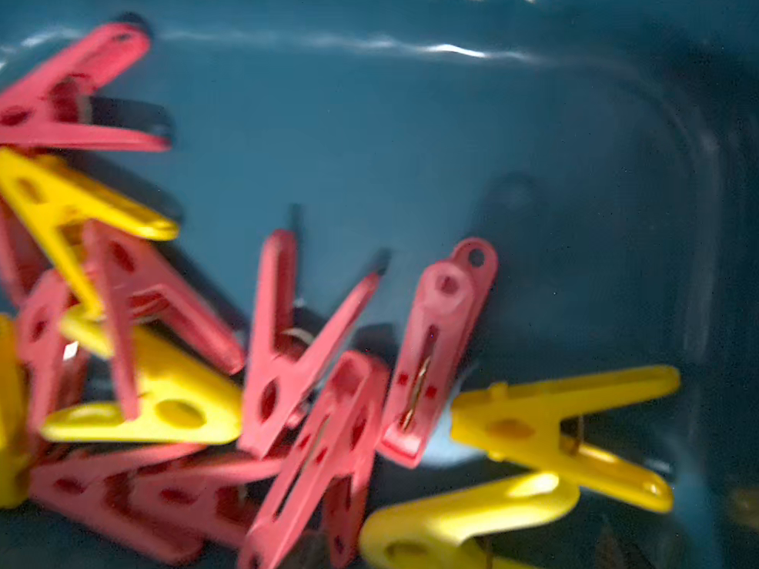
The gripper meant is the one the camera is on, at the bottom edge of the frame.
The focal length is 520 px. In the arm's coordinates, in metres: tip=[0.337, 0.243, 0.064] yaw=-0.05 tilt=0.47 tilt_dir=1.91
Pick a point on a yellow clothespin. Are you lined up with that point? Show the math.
Yellow clothespin: at (416, 545)
Spot straight below the gripper: (489, 465)
Offset right in the image ~ -0.019 m
Offset up in the image ~ -0.021 m
Image right, in the arm's axes = (cos(yaw), sin(yaw)) = (cos(-0.05), sin(-0.05)) = (0.999, -0.050)
Image up, in the arm's axes = (-sin(yaw), cos(yaw)) = (0.050, 0.999)
Move = offset right * image right + offset up * image up = -0.019 * (0.999, -0.050) + (-0.021) * (0.050, 0.999) = (-0.020, -0.020) m
New position = tip + move = (0.337, 0.243) + (-0.020, -0.020) = (0.317, 0.223) m
Distance to move = sqrt((-0.020)**2 + (-0.020)**2) = 0.028 m
Lined up (within 0.02 m)? 0.028 >= 0.02, so no
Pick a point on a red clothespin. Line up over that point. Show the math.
Red clothespin: at (453, 289)
Spot straight below the gripper: (489, 465)
Offset right in the image ~ -0.005 m
Offset up in the image ~ 0.044 m
Image right, in the arm's axes = (cos(yaw), sin(yaw)) = (cos(-0.05), sin(-0.05)) = (0.999, -0.050)
Image up, in the arm's axes = (-sin(yaw), cos(yaw)) = (0.050, 0.999)
Move = offset right * image right + offset up * image up = -0.005 * (0.999, -0.050) + 0.044 * (0.050, 0.999) = (-0.003, 0.044) m
New position = tip + move = (0.337, 0.243) + (-0.003, 0.044) = (0.334, 0.287) m
Distance to move = sqrt((-0.003)**2 + 0.044**2) = 0.044 m
Lined up already (within 0.02 m)? 0.044 >= 0.02, so no
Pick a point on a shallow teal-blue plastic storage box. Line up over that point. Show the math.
Shallow teal-blue plastic storage box: at (591, 25)
Spot straight below the gripper: (489, 465)
Offset right in the image ~ 0.023 m
Offset up in the image ~ 0.098 m
Image right, in the arm's axes = (cos(yaw), sin(yaw)) = (cos(-0.05), sin(-0.05)) = (0.999, -0.050)
Image up, in the arm's axes = (-sin(yaw), cos(yaw)) = (0.050, 0.999)
Move = offset right * image right + offset up * image up = 0.023 * (0.999, -0.050) + 0.098 * (0.050, 0.999) = (0.028, 0.097) m
New position = tip + move = (0.337, 0.243) + (0.028, 0.097) = (0.365, 0.340) m
Distance to move = sqrt(0.028**2 + 0.097**2) = 0.101 m
Lined up already (within 0.02 m)? 0.101 >= 0.02, so no
